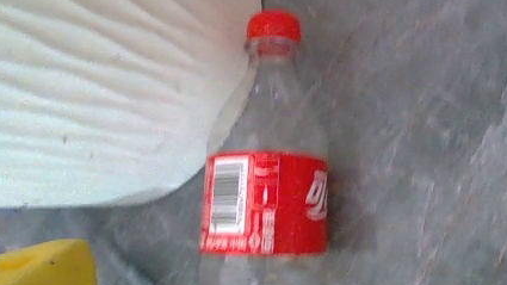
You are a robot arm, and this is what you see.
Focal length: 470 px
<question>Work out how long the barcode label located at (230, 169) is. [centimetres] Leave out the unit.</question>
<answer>3.3</answer>
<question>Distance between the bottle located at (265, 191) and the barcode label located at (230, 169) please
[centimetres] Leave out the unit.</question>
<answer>2.0</answer>
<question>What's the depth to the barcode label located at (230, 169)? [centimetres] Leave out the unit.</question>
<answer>21.1</answer>
